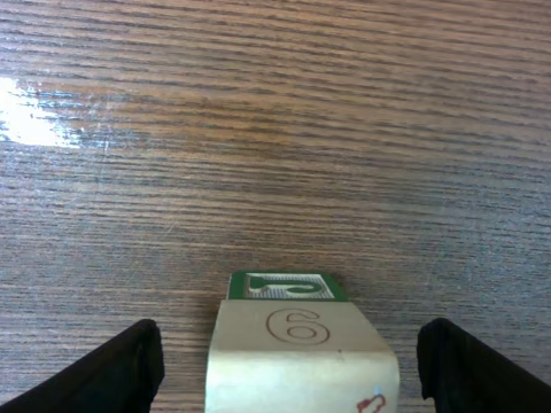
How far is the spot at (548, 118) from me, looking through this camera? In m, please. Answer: 0.117 metres.
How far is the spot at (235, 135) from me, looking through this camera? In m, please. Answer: 0.113 metres.
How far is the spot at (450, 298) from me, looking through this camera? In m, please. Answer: 0.120 metres.
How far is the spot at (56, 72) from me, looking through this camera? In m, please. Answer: 0.109 metres.
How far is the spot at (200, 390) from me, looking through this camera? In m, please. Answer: 0.118 metres.
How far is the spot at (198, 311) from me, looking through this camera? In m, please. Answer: 0.116 metres.
